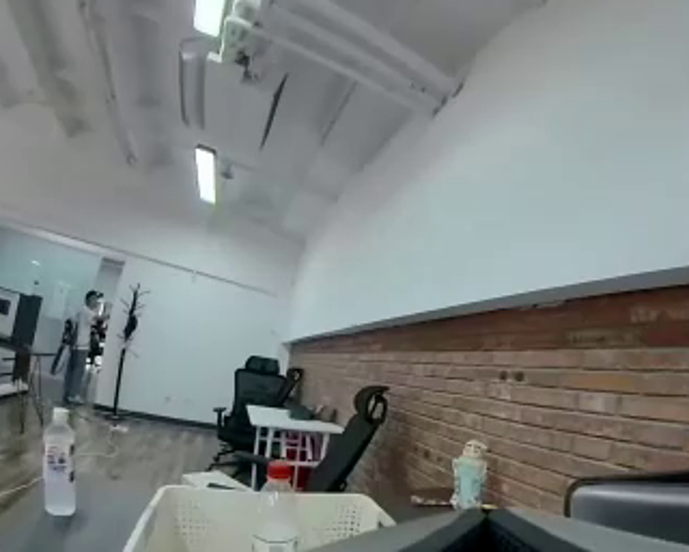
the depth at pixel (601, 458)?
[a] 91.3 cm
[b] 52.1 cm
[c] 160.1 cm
b
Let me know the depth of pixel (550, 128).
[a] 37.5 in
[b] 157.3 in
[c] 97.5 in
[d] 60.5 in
a
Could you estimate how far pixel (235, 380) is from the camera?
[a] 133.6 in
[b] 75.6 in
a
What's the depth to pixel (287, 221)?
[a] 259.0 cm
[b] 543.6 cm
b
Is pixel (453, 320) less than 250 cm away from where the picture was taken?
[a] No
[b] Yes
b
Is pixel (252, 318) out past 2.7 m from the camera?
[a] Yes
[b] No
a
